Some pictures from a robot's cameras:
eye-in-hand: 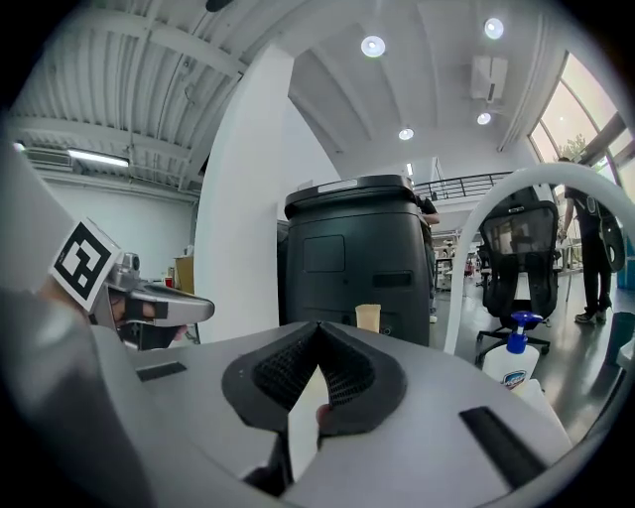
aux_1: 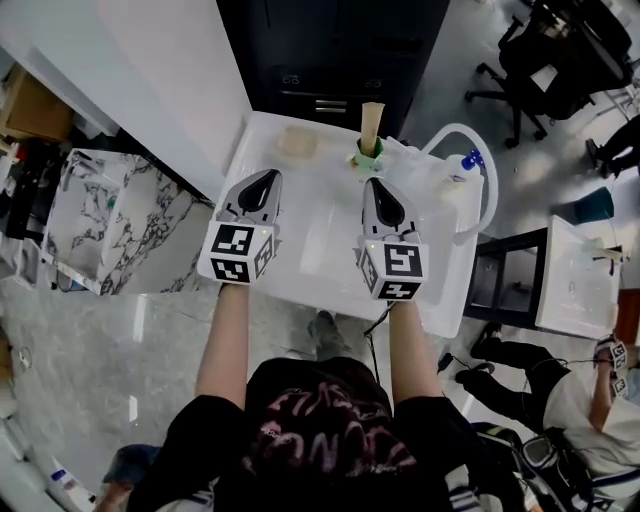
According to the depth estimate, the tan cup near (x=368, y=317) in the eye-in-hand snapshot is 26.2 centimeters from the camera.
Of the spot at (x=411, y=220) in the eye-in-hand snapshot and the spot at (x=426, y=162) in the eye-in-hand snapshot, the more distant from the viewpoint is the spot at (x=426, y=162) in the eye-in-hand snapshot.
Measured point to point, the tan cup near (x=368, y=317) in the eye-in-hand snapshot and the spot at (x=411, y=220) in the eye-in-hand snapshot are 36.4 centimeters apart.
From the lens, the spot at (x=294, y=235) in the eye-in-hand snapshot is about 59.6 centimeters away.
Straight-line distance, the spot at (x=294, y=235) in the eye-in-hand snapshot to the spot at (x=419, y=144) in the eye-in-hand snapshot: 631.2 centimeters.
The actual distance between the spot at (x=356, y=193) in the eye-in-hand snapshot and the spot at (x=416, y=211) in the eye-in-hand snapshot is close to 22.5 centimeters.
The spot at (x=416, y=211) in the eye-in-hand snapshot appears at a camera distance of 46.6 centimeters.
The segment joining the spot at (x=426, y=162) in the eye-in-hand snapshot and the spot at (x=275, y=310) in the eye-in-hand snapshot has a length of 658.5 centimeters.
